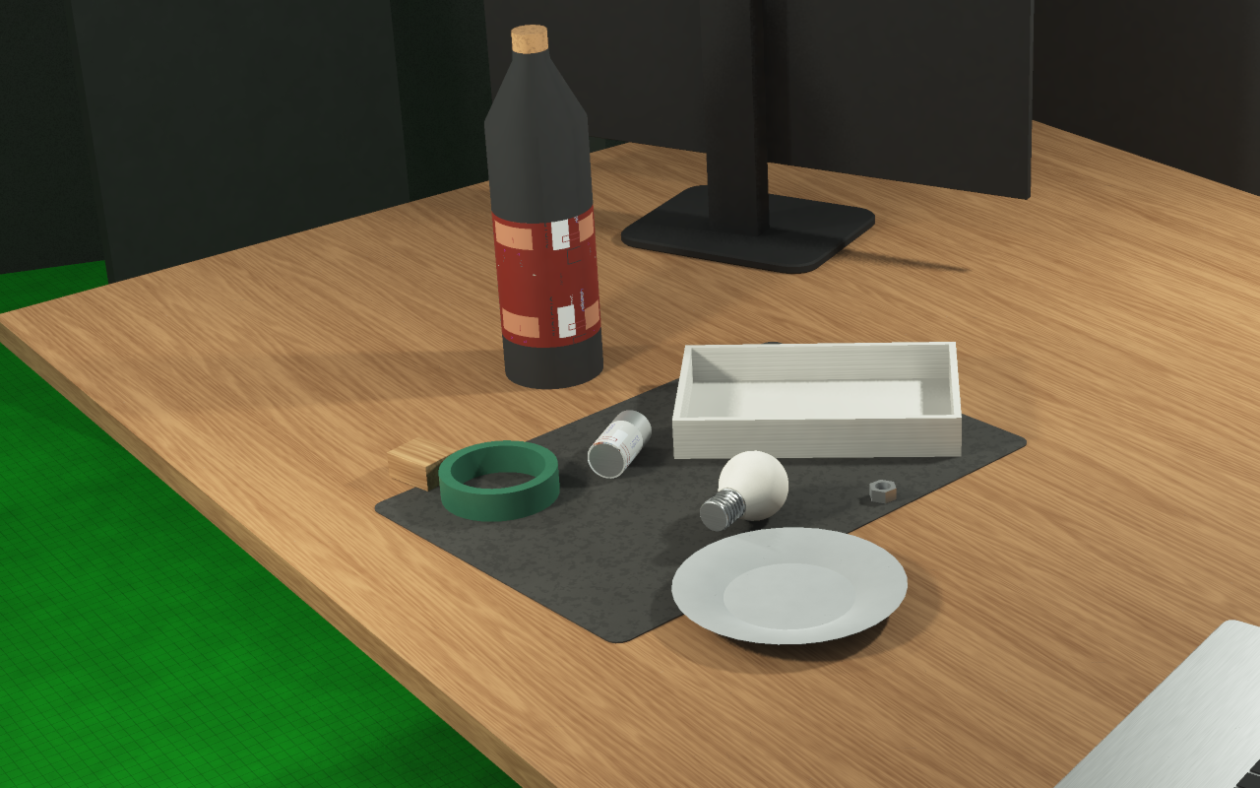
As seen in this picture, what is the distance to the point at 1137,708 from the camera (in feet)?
5.052

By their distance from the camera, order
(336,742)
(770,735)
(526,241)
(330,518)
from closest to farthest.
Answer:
(770,735)
(330,518)
(526,241)
(336,742)

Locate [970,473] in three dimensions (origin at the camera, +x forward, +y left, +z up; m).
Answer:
(1.880, -0.270, -0.063)

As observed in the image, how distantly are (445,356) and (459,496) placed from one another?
1.053 ft

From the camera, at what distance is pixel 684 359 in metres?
2.025

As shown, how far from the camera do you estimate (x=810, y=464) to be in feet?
6.260

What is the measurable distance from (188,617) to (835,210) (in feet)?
3.944

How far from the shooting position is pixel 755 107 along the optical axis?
90.34 inches

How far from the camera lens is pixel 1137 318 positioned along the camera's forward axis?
2139mm

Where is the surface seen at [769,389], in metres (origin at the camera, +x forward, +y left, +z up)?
(2.035, -0.120, 0.004)

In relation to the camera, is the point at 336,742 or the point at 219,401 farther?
the point at 336,742

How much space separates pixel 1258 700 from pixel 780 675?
31.7cm

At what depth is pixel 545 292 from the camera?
6.664ft

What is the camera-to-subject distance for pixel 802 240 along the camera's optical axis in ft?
7.647

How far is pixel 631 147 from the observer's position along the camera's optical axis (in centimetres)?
264.6

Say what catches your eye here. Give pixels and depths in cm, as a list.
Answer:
- block [418, 462]: 190.0 cm
- bottle [543, 222]: 200.4 cm

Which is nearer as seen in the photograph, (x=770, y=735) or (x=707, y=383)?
(x=770, y=735)

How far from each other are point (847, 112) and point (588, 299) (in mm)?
376
